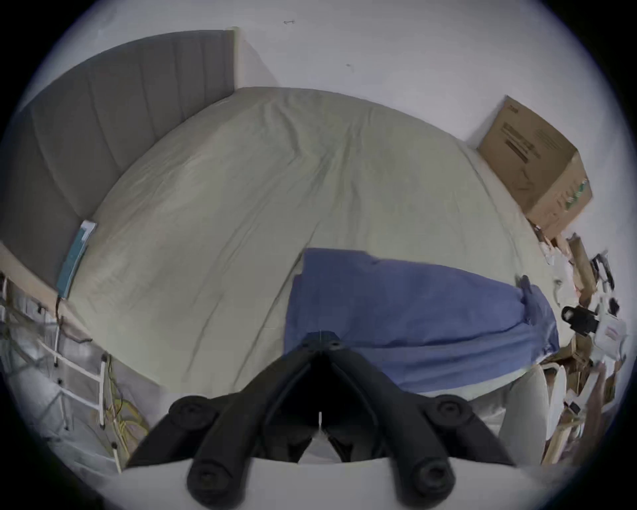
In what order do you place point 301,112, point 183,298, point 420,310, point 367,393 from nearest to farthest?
1. point 367,393
2. point 183,298
3. point 420,310
4. point 301,112

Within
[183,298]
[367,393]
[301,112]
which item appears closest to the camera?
[367,393]

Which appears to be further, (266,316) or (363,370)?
(266,316)

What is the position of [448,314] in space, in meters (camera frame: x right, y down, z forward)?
(0.178, 0.081, 0.212)

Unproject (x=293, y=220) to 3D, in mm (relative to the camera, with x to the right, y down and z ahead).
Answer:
(-34, -48, 253)

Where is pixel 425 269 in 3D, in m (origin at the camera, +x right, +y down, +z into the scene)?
(0.151, 0.019, 0.241)

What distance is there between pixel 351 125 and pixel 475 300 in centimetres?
53.9

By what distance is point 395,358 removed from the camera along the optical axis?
179 mm

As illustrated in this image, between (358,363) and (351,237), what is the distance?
194 millimetres

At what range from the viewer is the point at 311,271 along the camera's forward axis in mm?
218

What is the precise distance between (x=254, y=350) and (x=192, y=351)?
0.071 meters

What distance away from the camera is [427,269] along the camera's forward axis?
0.241 meters

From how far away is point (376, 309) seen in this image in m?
0.204

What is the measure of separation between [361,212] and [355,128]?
13.78 inches

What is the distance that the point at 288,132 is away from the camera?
38.8 cm

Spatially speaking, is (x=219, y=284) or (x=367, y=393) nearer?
(x=367, y=393)

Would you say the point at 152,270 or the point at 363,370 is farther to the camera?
the point at 152,270

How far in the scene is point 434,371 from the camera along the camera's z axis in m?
0.172

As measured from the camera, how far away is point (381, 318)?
0.200m

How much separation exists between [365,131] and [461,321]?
526 millimetres

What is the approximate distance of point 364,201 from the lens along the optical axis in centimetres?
29.4

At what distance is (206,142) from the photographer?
0.337 meters

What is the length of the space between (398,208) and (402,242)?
7.3 centimetres
